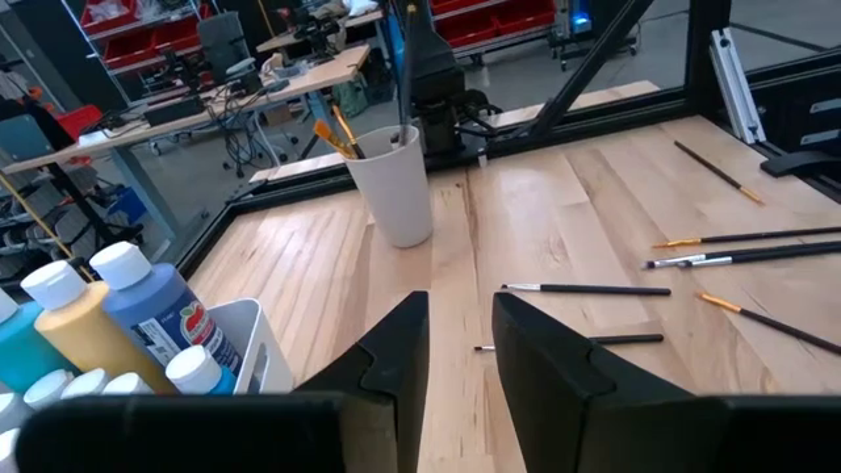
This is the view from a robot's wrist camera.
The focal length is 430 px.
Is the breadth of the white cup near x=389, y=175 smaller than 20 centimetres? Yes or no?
Yes
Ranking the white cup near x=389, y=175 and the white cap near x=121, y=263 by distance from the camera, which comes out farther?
white cup
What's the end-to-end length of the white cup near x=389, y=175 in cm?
13.6
